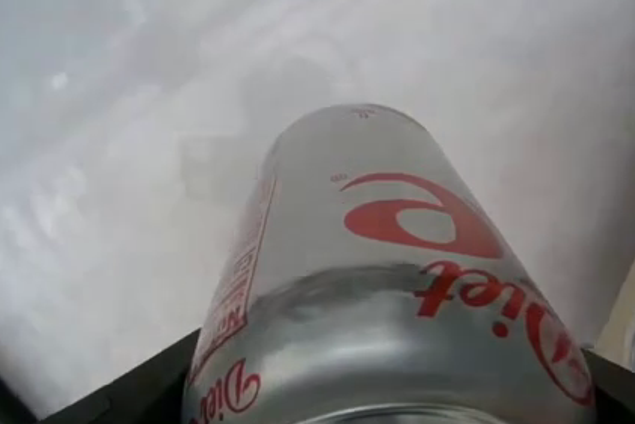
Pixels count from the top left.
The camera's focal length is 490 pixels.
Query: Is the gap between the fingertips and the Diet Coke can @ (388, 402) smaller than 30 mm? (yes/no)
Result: No.
